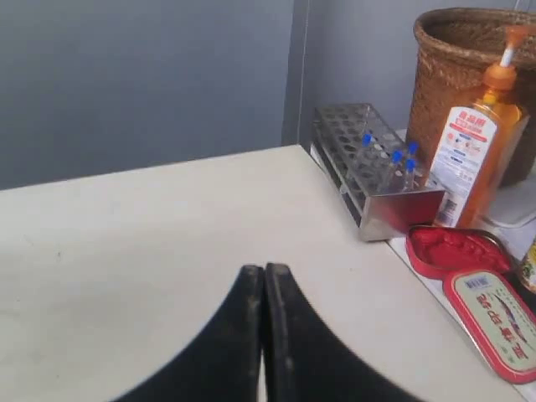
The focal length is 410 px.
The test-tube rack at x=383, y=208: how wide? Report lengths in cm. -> 12.5cm
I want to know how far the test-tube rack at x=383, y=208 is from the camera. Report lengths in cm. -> 57.2cm
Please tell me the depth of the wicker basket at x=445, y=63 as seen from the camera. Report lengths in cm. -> 60.6cm
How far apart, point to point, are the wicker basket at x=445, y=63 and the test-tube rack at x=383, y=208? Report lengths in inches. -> 9.2in
